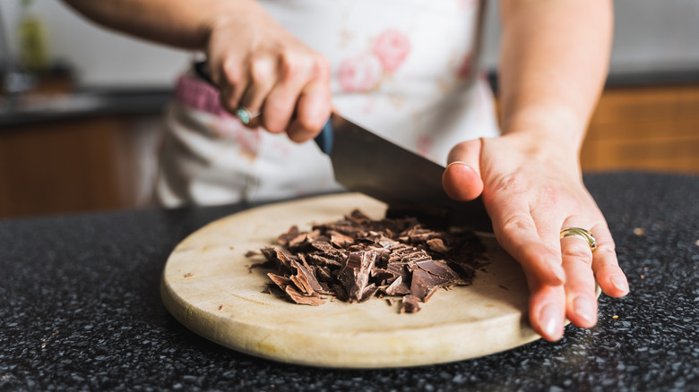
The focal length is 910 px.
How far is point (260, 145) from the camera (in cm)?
89.1
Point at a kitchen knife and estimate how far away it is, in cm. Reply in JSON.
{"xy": [388, 172], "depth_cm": 68.9}
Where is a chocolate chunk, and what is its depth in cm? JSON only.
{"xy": [357, 273], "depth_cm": 53.3}
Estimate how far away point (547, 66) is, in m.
0.76
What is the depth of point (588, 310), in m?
0.50
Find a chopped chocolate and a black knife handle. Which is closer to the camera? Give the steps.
Chopped chocolate: pixel (372, 260), depth ~ 54.9 cm
Black knife handle: pixel (319, 140), depth ~ 71.5 cm
Compare the depths: 54.9 < 71.5
Closer: chopped chocolate
